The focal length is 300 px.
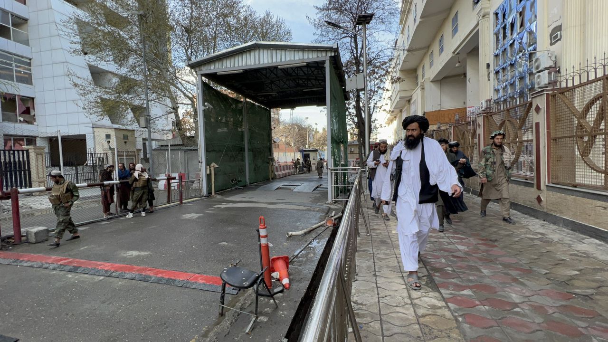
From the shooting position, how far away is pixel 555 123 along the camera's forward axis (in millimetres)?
5711

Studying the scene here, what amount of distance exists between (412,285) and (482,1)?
1604 centimetres

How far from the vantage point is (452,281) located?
340 cm

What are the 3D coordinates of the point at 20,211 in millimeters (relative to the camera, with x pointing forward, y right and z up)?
(9781, -9293, -1332)

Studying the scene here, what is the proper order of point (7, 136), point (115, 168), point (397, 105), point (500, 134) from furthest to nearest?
point (397, 105) > point (7, 136) > point (115, 168) > point (500, 134)

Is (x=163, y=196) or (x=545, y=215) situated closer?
(x=545, y=215)

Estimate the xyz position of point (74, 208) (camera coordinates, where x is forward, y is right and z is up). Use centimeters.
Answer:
(1030, -793, -129)

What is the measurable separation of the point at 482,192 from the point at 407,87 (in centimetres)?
2936

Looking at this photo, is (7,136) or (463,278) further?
(7,136)

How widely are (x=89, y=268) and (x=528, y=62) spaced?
13.7m

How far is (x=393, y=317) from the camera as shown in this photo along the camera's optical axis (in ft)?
8.95

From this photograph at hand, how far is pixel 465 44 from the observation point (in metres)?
17.2

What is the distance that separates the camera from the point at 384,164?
6227mm

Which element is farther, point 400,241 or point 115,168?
point 115,168

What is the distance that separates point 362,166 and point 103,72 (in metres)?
26.4

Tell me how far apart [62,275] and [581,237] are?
7.89 meters

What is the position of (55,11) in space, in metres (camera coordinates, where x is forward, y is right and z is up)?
(23.61, -19.65, 12.65)

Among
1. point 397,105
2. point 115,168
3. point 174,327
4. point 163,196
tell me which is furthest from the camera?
point 397,105

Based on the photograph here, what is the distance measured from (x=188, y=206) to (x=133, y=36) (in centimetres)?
1388

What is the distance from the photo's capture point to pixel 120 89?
1809 centimetres

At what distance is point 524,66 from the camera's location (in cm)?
1073

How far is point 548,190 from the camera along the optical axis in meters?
5.91

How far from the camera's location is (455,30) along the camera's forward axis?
18688mm
